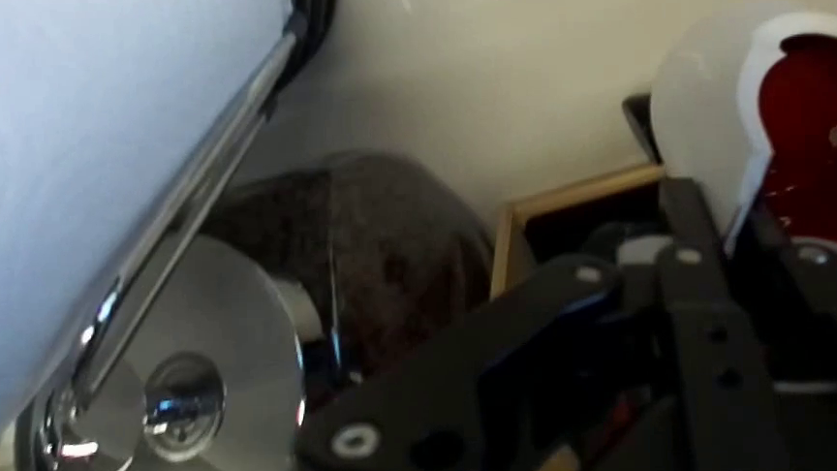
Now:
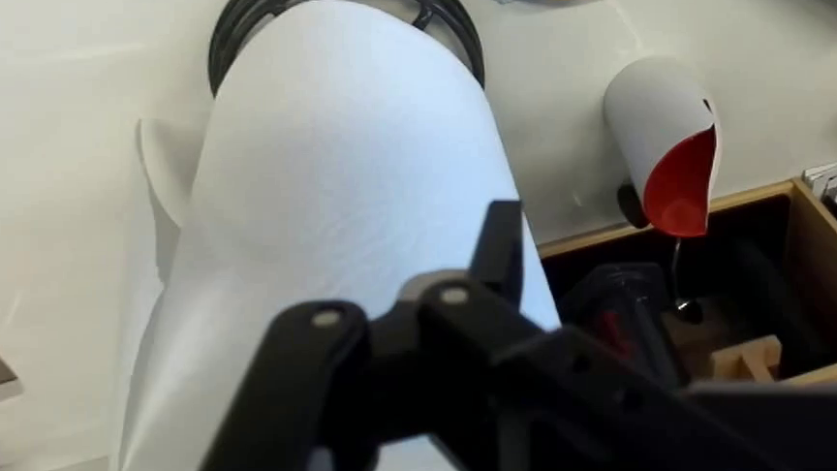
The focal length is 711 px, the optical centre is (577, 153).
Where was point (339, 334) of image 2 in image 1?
on the gripper
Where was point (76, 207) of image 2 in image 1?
out of view
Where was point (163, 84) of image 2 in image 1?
out of view
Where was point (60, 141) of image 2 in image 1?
out of view
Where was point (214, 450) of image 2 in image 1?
on the gripper
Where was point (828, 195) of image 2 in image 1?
out of view
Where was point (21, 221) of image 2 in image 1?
out of view
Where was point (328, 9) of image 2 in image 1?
out of view
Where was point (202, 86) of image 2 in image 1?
out of view
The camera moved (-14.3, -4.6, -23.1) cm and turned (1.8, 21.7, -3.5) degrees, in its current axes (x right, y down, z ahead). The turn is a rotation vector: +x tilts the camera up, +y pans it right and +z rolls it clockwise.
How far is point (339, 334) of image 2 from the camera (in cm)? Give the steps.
In image 1: it moves with the camera, so can't triangulate
Depth by eye ≈ 10.3 cm
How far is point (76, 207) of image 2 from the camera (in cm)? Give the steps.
In image 1: out of view, so can't triangulate
Depth by eye ≈ 45.7 cm
